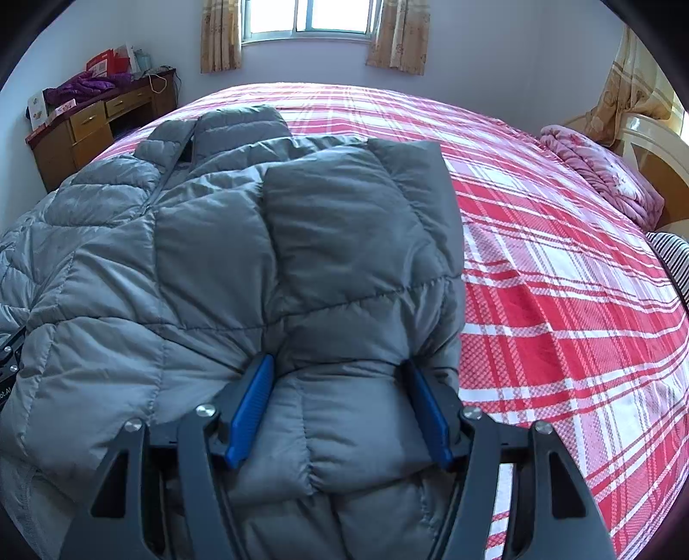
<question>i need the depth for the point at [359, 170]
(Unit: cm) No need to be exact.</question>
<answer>The depth is 12 centimetres.</answer>
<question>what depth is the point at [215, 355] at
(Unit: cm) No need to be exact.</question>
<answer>Around 10 centimetres.</answer>
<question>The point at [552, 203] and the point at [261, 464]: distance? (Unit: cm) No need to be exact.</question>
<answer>Looks like 45 centimetres.</answer>
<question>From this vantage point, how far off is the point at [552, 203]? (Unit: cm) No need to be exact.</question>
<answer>The depth is 28 centimetres.</answer>
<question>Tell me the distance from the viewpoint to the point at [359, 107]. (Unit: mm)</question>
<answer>Estimated at 476 millimetres.</answer>
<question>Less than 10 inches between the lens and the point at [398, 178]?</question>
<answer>yes</answer>
